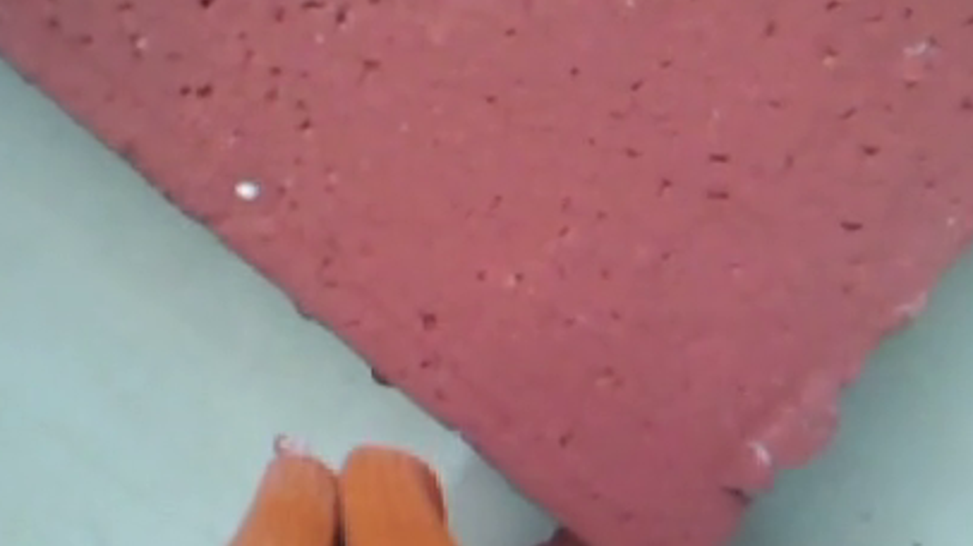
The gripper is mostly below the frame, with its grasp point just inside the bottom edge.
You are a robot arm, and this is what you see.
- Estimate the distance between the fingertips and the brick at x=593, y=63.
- 6.1 cm
